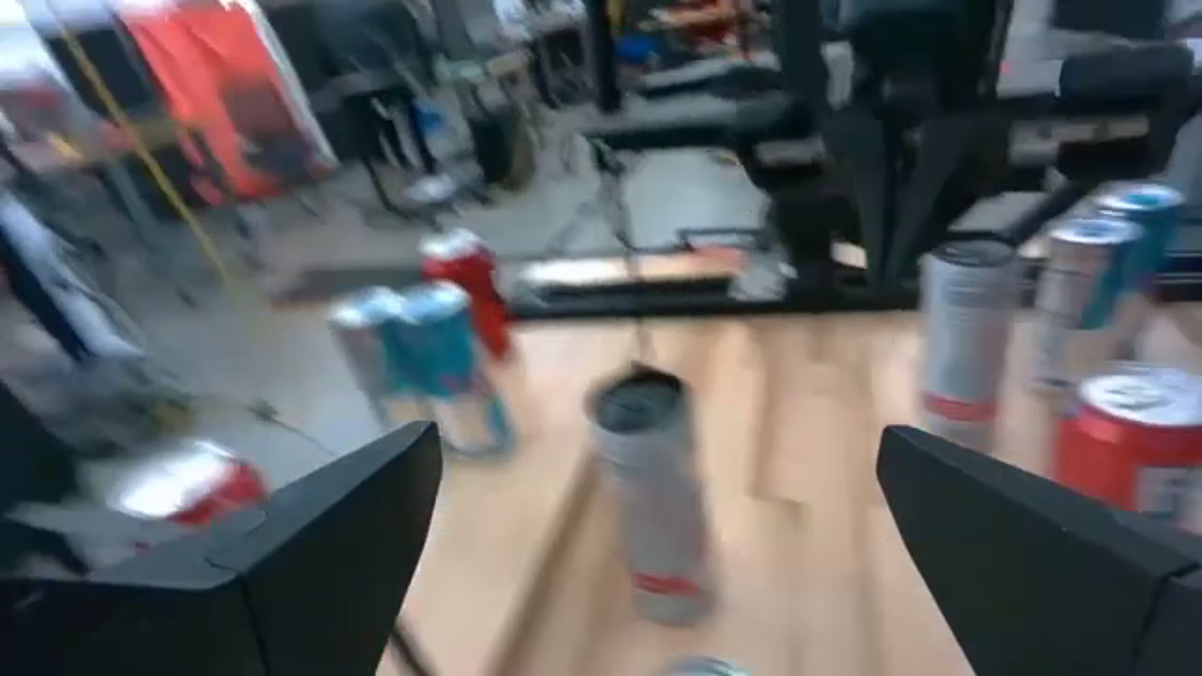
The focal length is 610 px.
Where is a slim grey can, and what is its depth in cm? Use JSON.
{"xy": [645, 492], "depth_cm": 32.5}
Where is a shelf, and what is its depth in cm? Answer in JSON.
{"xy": [620, 278], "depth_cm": 81.5}
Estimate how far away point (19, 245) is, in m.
2.646
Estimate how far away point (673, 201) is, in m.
3.531
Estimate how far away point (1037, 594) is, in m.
0.073
